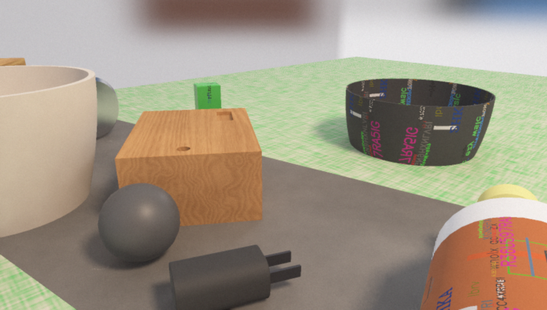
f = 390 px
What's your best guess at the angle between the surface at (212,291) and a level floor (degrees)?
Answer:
83
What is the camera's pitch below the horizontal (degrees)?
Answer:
21
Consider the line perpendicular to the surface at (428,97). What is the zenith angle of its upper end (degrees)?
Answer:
85
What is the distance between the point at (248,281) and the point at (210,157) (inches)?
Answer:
3
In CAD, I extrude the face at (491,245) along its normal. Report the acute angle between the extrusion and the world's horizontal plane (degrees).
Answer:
67
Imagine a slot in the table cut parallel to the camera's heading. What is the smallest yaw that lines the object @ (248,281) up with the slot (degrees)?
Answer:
70
